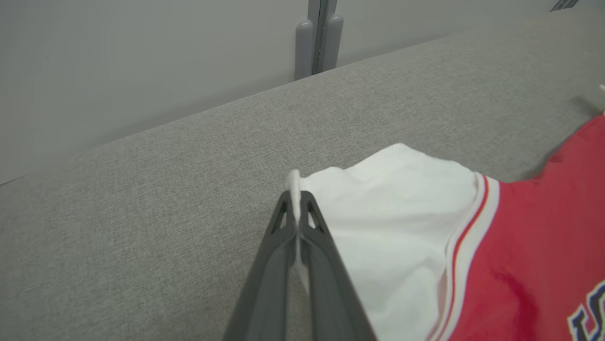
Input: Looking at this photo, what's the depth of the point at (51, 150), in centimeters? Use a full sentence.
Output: The distance from the camera to the point at (51, 150) is 44.1 cm.
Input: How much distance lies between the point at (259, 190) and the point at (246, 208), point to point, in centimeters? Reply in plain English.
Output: Straight-line distance, the point at (259, 190) to the point at (246, 208): 1.7 cm.
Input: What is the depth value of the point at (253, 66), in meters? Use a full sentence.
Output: Measured from the camera, the point at (253, 66) is 0.471 m away.
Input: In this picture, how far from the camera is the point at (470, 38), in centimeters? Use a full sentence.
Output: From the lens, the point at (470, 38) is about 30.5 cm away.
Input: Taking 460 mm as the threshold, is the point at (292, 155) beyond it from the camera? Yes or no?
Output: no
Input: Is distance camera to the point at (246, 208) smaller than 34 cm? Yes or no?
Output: yes
